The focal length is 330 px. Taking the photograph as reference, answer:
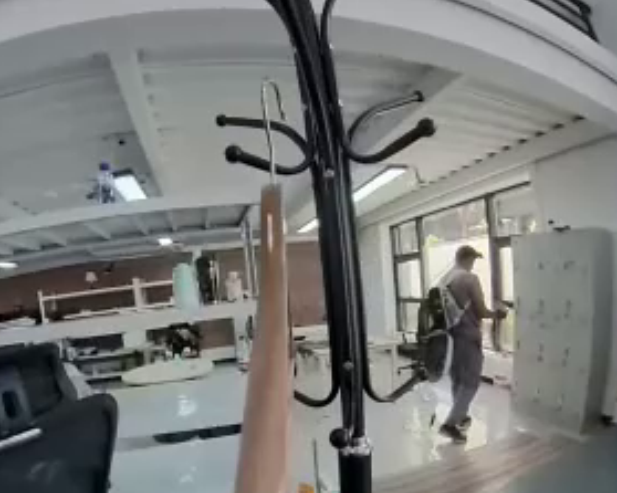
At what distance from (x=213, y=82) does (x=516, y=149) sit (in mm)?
3172

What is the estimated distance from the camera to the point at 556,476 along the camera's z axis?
60.54 inches

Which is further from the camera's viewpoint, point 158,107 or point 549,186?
point 549,186

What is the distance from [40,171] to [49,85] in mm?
1395

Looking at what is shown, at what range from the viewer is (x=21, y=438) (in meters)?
0.40

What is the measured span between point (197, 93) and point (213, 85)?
0.473 ft

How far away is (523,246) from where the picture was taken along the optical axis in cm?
320.7

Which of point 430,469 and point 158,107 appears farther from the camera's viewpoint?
point 158,107

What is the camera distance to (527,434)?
236.0 cm

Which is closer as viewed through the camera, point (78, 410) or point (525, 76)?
point (78, 410)

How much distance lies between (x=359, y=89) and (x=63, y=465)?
9.218 feet

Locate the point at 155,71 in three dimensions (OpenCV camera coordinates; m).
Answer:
(-0.902, -1.139, 1.960)

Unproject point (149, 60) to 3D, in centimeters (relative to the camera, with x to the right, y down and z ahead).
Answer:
(-89.4, -115.7, 184.8)

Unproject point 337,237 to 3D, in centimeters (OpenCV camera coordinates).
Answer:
(3.7, -1.2, 44.3)

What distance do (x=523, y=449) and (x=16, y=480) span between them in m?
3.04

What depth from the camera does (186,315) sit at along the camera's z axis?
3.869 feet

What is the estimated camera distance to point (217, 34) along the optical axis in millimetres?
1476

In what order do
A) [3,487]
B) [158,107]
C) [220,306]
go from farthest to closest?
[158,107] → [220,306] → [3,487]

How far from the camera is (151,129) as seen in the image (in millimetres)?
2378

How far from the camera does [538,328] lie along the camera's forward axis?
2942 mm

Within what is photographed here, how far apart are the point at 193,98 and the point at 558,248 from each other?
3276mm

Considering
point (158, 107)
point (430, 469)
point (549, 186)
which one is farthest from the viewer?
point (549, 186)

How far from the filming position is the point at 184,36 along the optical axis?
1.44m
